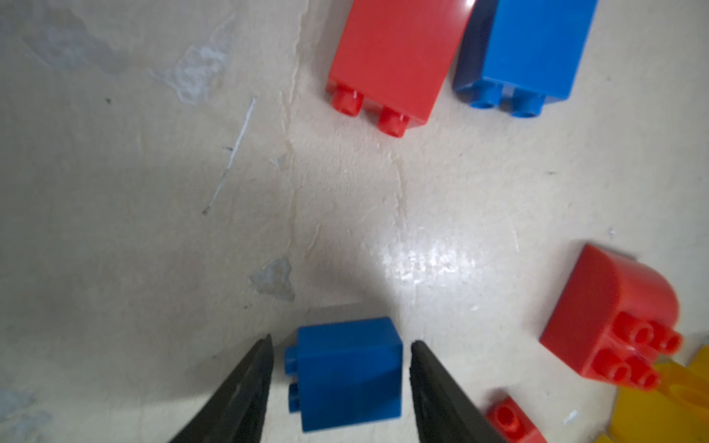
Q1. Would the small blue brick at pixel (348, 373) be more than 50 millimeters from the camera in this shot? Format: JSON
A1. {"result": true}

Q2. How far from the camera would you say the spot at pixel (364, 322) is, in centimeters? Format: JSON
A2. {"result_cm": 10.2}

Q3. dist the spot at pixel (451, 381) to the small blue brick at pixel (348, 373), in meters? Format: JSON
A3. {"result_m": 0.036}

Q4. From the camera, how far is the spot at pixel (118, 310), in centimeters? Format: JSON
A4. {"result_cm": 9.0}

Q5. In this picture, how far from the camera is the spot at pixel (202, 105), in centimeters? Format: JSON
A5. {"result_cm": 8.1}

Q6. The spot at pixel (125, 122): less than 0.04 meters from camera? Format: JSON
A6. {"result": false}

